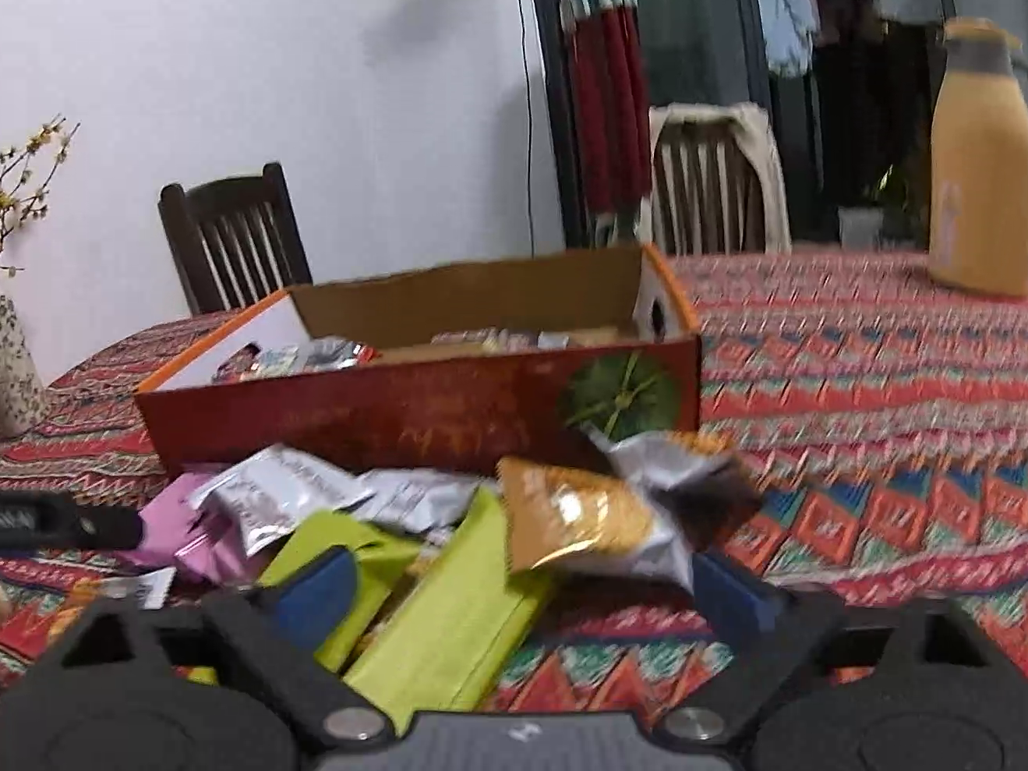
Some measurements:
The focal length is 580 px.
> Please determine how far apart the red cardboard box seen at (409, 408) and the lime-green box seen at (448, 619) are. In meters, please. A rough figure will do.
0.13 m
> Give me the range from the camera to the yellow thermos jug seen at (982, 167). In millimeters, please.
427 mm
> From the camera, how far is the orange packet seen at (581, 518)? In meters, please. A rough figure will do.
0.20 m
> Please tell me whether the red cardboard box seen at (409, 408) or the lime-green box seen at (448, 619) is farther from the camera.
the red cardboard box
